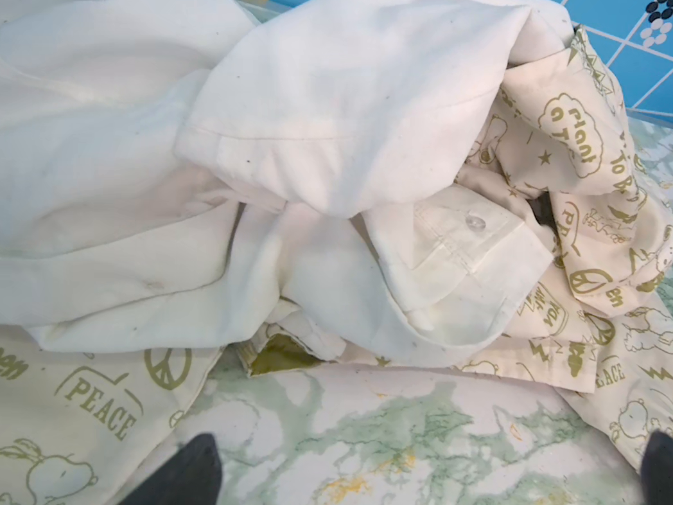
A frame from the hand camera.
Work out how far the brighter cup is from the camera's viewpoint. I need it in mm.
I can't find the brighter cup in this picture.
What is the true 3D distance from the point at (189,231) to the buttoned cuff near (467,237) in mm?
about 152 mm
